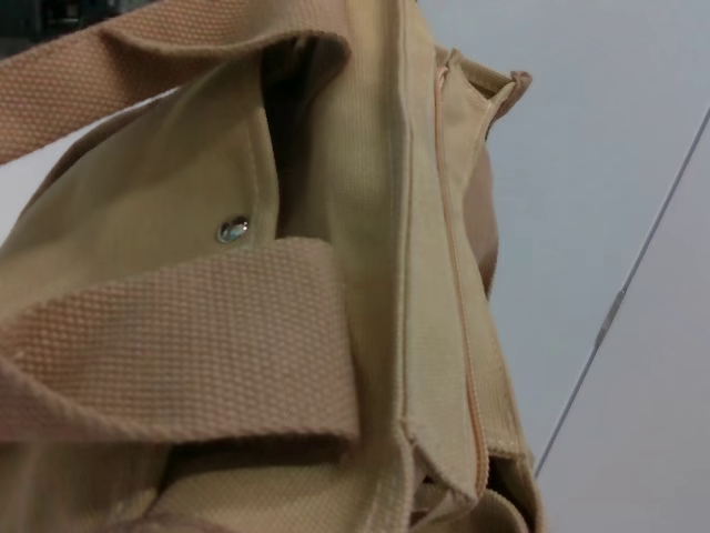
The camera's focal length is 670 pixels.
**Find the distance between the surface at [479, 26] and the surface at [550, 199]. Report lengths in millimetres. No need to be exact. Number only.**
227

**camera to the surface at [476, 40] distance pls
Report lengths in millimetres. No need to be exact. Number only.**
696

**In three-dimensional space, how far apart are the surface at [648, 79] and the surface at [634, 29]? Report lengths in millimetres. No need to be exact. Number only.**
54

